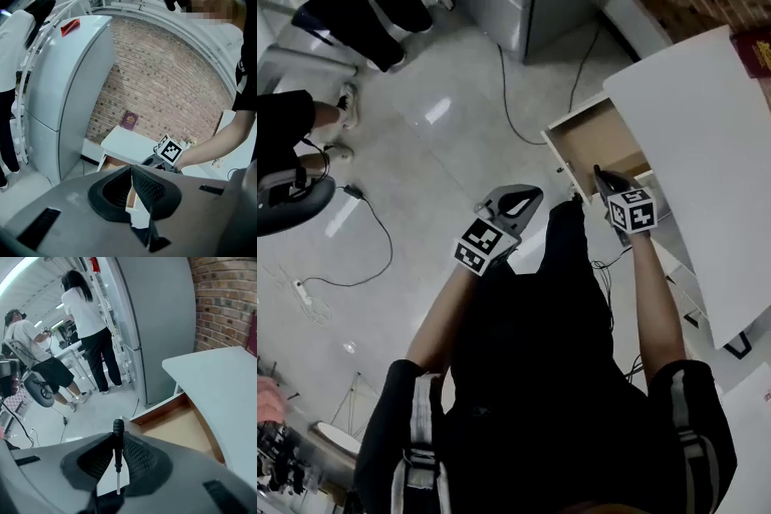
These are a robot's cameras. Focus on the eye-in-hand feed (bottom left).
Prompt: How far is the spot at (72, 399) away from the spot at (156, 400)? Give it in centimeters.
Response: About 137.6 cm

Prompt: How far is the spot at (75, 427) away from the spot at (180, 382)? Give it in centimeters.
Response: About 125.8 cm

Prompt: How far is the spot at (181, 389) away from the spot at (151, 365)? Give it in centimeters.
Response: About 37.4 cm

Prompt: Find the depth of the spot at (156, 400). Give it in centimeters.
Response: About 95.7 cm

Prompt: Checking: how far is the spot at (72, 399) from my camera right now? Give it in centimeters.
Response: About 132.7 cm

